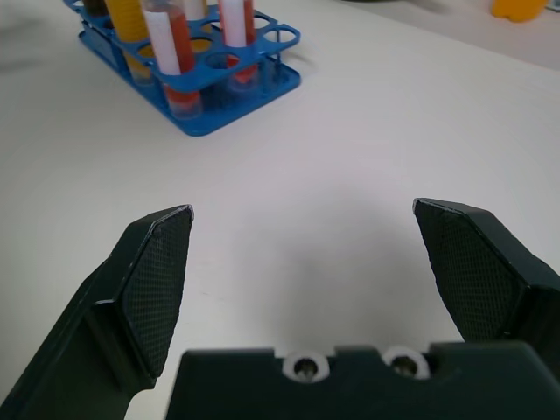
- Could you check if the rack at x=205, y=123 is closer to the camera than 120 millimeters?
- No.
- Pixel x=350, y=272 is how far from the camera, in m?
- 0.19 meters.
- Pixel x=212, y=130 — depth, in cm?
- 28 centimeters.
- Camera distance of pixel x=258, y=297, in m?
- 0.19 meters.
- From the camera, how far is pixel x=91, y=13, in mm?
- 325 millimeters.
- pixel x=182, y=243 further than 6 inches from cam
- No.
